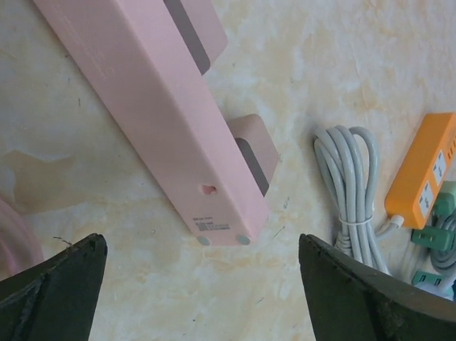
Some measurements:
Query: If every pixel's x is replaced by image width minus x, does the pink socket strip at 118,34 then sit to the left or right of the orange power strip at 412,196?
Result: right
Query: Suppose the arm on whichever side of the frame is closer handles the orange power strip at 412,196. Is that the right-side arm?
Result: yes
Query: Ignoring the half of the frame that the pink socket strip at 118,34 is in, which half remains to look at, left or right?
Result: right
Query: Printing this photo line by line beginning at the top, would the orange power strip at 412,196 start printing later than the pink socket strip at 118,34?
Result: yes
